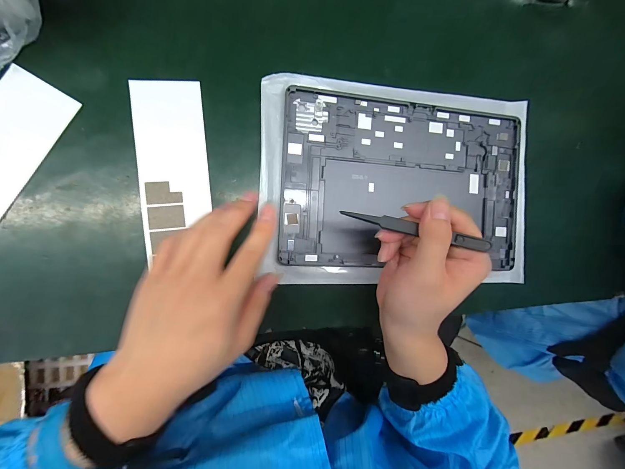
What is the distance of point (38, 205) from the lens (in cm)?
23.2

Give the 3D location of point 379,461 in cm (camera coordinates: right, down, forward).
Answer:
(5.7, 19.2, 23.6)

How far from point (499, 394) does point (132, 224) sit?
1.428 meters

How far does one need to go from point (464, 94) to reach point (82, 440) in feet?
1.443

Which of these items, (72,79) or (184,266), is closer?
(184,266)

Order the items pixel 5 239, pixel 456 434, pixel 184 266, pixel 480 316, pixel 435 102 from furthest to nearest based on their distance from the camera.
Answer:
1. pixel 480 316
2. pixel 435 102
3. pixel 456 434
4. pixel 5 239
5. pixel 184 266

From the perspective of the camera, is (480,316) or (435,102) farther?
(480,316)

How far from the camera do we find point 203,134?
0.839 ft

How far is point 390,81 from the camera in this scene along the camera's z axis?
0.946ft

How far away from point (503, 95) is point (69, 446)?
0.487 metres

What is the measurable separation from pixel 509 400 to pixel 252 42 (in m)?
1.441

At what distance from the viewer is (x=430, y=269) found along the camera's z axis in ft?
0.641

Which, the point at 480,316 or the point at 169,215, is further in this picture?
the point at 480,316

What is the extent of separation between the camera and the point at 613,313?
1.492ft

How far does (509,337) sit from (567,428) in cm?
95.2

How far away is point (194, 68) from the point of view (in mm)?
255

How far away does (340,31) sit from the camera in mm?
290

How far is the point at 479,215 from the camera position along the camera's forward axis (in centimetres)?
30.8

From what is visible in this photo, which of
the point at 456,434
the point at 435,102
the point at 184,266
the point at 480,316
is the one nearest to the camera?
the point at 184,266

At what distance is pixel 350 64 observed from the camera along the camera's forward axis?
11.40 inches

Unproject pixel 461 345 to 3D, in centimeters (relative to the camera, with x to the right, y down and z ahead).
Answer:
(61.6, 45.9, 115.5)

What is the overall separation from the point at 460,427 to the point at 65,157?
16.54 inches

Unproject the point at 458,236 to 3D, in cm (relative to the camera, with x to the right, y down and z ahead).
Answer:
(10.9, 0.1, 20.9)
